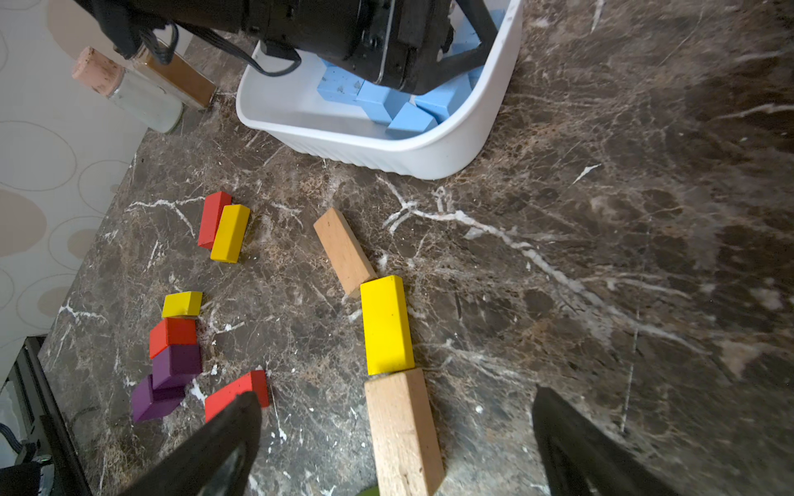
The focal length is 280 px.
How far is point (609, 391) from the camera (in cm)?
14.6
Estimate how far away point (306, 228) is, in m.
0.273
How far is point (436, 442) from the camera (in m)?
0.170
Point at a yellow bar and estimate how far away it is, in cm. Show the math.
Position in the image: (387, 326)
Opposite edges: (363, 328), (408, 321)
Apparent size = √((408 - 363)² + (328 - 321)²) = 46 px
Real size ≈ 3.3 cm
Depth = focal length × real size / apparent size = 280 × 3.3 / 46 = 20.1 cm
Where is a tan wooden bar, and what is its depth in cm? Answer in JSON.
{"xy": [404, 429], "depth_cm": 15.7}
